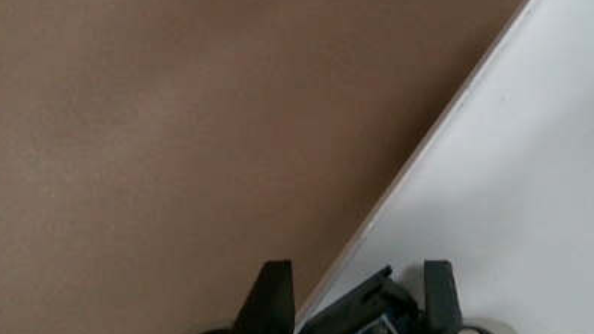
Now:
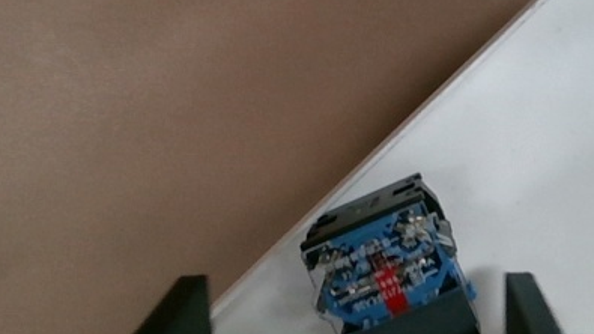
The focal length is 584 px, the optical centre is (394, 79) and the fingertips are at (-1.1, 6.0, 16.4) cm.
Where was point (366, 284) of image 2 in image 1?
out of view
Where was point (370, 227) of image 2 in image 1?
out of view
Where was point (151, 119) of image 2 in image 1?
[144, 214]
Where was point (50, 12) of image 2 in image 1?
[25, 127]
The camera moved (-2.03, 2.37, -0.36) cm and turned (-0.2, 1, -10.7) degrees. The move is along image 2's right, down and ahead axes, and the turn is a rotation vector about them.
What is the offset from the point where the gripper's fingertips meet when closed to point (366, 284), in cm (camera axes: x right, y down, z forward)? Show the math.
In image 1: out of view, so can't triangulate
Estimated depth ~ 14.0 cm
Right of the camera = (x - centre x) * depth / focal length = (366 - 394) * 14.0 / 584 = -0.7 cm
Down from the camera = (y - centre y) * depth / focal length = (284 - 79) * 14.0 / 584 = 4.9 cm
From the fingertips = (right, down, depth) - fingertips = (-0.7, 4.9, 14.0) - (-1.1, 6.0, 16.4) = (0.4, -1.1, -2.4) cm
Is that point where the fingertips would close? maybe
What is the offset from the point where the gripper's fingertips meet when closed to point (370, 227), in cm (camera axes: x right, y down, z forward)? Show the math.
In image 1: out of view, so can't triangulate
Estimated depth ~ 14.4 cm
Right of the camera = (x - centre x) * depth / focal length = (370 - 394) * 14.4 / 584 = -0.6 cm
Down from the camera = (y - centre y) * depth / focal length = (227 - 79) * 14.4 / 584 = 3.6 cm
From the fingertips = (right, down, depth) - fingertips = (-0.6, 3.6, 14.4) - (-1.1, 6.0, 16.4) = (0.5, -2.4, -2.0) cm
Is that point where the fingertips would close? no
